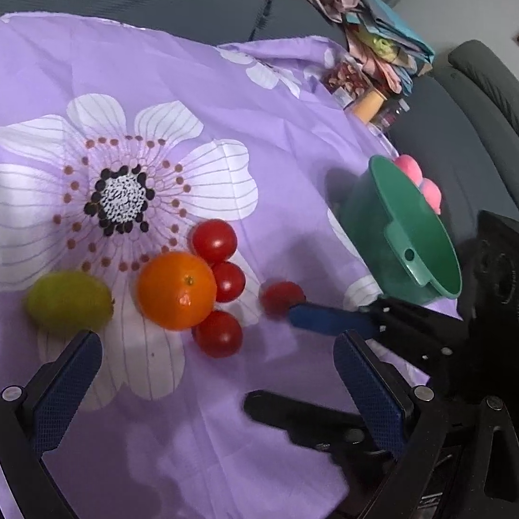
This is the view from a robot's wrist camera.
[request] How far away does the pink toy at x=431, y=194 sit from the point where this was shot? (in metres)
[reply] 0.579m
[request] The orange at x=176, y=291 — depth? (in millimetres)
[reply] 148mm
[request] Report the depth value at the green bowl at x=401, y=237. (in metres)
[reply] 0.233m
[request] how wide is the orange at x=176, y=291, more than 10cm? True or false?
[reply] false
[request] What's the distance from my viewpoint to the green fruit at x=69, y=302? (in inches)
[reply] 4.8in
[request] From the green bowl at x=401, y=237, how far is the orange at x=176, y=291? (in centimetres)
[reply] 21.1cm
